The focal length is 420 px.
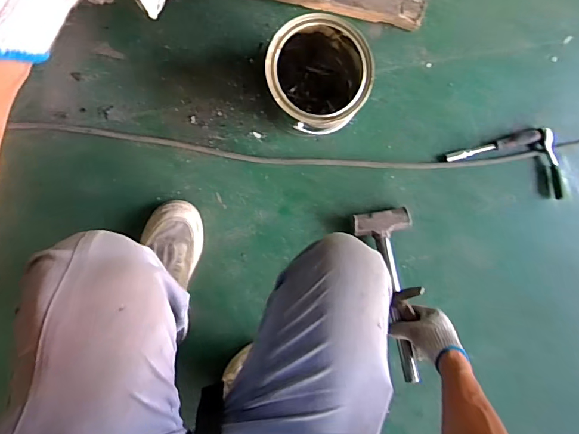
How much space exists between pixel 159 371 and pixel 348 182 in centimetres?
52.0

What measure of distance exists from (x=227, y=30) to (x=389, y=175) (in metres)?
0.40

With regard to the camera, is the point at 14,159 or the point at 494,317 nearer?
the point at 14,159

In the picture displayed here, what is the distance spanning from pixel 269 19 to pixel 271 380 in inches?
24.02

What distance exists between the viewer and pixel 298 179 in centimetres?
78.3

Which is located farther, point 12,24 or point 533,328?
point 533,328

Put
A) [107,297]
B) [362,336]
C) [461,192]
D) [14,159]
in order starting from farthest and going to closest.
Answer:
[461,192]
[14,159]
[362,336]
[107,297]

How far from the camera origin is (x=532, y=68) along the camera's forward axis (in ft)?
2.58

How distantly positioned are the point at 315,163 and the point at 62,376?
558 millimetres

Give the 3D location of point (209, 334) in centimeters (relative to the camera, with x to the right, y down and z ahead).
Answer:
(-15.1, 22.2, 79.1)

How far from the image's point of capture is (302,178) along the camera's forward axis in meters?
0.78

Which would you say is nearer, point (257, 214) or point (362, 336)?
point (362, 336)

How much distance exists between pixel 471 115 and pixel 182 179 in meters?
0.58

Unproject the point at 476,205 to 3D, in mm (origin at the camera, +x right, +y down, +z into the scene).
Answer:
(374, -23, 834)

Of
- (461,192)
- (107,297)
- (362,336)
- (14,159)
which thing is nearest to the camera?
(107,297)

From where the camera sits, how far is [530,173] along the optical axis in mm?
822

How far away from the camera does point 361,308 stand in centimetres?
50.3

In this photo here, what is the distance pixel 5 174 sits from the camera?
2.342 feet

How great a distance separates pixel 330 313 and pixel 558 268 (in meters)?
0.63

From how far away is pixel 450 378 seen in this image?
60.3 centimetres

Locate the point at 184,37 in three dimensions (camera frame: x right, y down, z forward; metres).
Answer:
(-0.189, -0.322, 0.755)

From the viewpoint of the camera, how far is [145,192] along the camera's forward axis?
30.11 inches

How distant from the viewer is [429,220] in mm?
836
